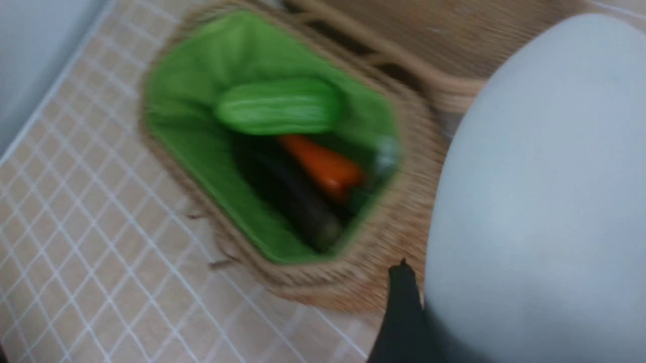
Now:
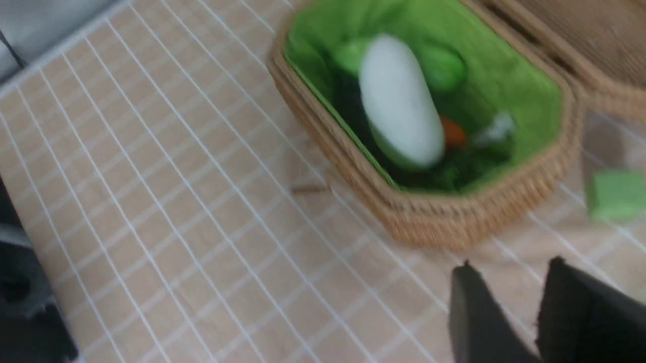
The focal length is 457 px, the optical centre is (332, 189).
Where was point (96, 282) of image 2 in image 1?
out of view
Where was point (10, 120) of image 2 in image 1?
out of view
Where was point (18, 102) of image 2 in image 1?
out of view
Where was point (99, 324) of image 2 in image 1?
out of view
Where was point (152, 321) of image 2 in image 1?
out of view
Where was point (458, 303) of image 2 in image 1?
on the gripper
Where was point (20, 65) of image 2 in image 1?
out of view
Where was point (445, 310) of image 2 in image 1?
on the gripper
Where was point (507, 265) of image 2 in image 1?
hidden
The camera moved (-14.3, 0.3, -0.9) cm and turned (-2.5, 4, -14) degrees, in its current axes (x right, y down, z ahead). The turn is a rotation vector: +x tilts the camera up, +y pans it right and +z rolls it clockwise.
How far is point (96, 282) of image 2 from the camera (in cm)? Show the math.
Match in image 1: out of view, so can't triangulate
Estimated depth ≈ 51.8 cm
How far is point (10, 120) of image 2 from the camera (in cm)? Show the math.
Match in image 1: out of view, so can't triangulate
Estimated depth ≈ 67.0 cm
